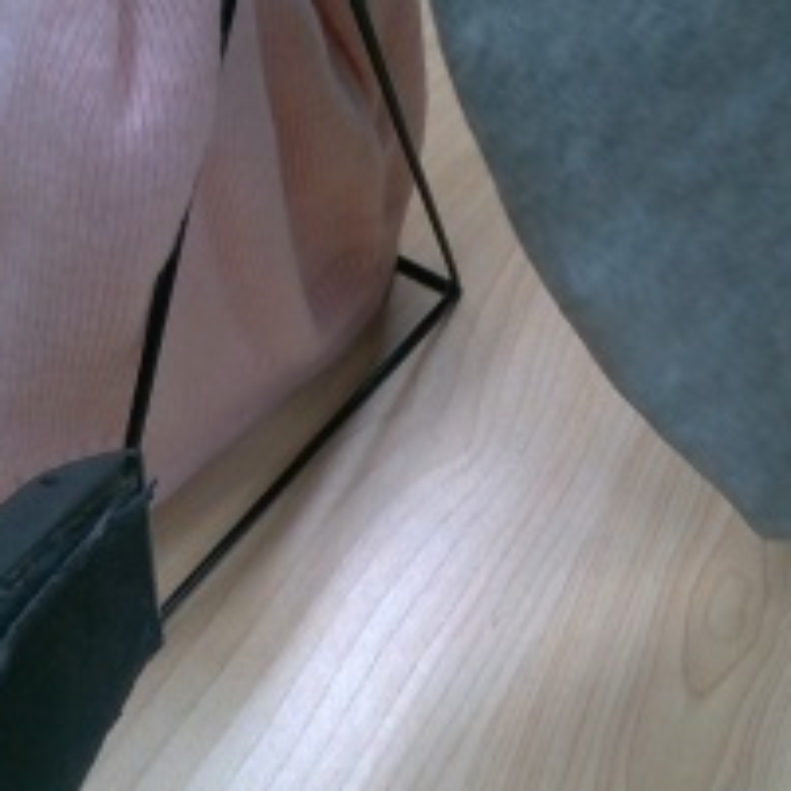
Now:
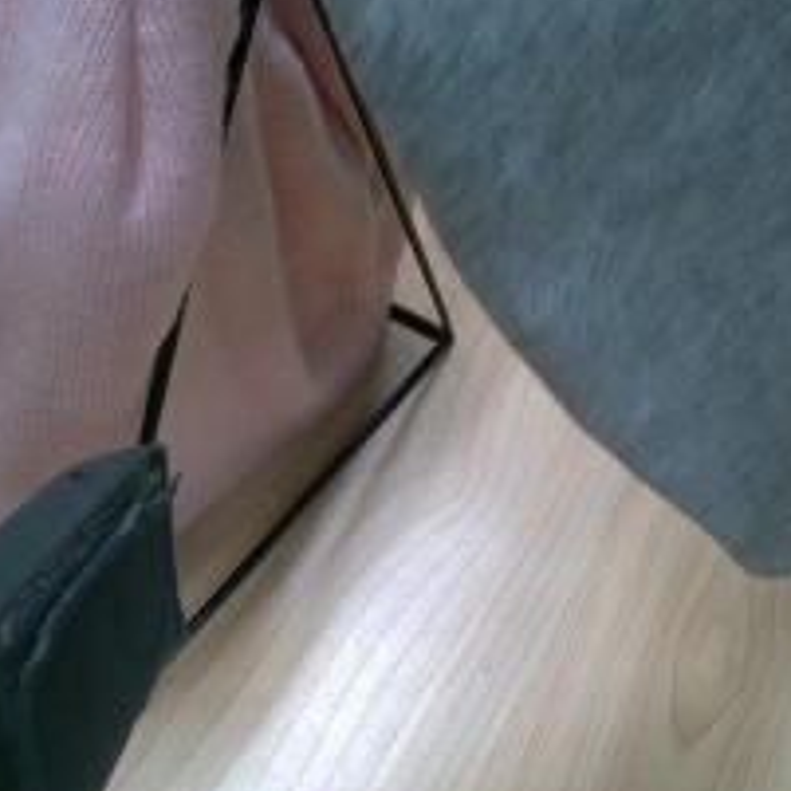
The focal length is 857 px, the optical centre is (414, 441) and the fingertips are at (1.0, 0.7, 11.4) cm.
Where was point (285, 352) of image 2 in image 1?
[289, 293]
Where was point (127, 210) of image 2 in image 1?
[121, 121]
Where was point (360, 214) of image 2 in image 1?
[365, 154]
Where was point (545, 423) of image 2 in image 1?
[553, 378]
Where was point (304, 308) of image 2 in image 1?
[308, 251]
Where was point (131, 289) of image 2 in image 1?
[127, 207]
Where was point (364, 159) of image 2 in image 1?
[370, 95]
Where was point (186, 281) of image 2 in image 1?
[185, 203]
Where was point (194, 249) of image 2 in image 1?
[193, 167]
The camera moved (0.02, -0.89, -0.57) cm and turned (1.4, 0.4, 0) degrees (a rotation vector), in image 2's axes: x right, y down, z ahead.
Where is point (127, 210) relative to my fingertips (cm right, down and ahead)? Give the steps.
Same point in image 1: (121, 121)
Lens distortion: small
Corrected for the turn = (121, 121) rotated by (-1.4, -0.4, 0) degrees = (117, 144)
Disparity in y = 144 − 210 = -66 px
Pixels from centre = 144 − 441 = -297 px
Depth = (focal length × move down − pixels from centre × move ahead) ÷ disparity = (857 × (-0.89) − (-297) × (-0.57)) ÷ (-66) = (-762.73 − 169.29) ÷ (-66) = -932.02 ÷ (-66) = 14.1 cm
Right of the camera = (x − centre x) × depth ÷ focal length = (127 − 414) × 14.1 ÷ 857 = -4.7 cm
Down from the camera = (y − centre y) × depth ÷ focal length = (210 − 441) × 14.1 ÷ 857 = -3.8 cm
From the fingertips = (right, down, depth) − fingertips = (-4.7, -3.8, 14.1) − (1.0, 0.7, 11.4) = (-5.7, -4.5, 2.7) cm
If I closed now, would that point be between the fingertips? no
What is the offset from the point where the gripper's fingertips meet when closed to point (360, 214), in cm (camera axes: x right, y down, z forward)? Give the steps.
Same point in image 1: (365, 154)
Lens distortion: small
Corrected for the turn = (365, 154) rotated by (-1.4, -0.4, 0) degrees = (359, 177)
Disparity in y = 177 − 214 = -37 px
Pixels from centre = 177 − 441 = -264 px
Depth = (focal length × move down − pixels from centre × move ahead) ÷ disparity = (857 × (-0.89) − (-264) × (-0.57)) ÷ (-37) = (-762.73 − 150.48) ÷ (-37) = -913.21 ÷ (-37) = 24.7 cm
Right of the camera = (x − centre x) × depth ÷ focal length = (360 − 414) × 24.7 ÷ 857 = -1.6 cm
Down from the camera = (y − centre y) × depth ÷ focal length = (214 − 441) × 24.7 ÷ 857 = -6.5 cm
From the fingertips = (right, down, depth) − fingertips = (-1.6, -6.5, 24.7) − (1.0, 0.7, 11.4) = (-2.6, -7.2, 13.3) cm
If I closed now, would that point be between the fingertips? no
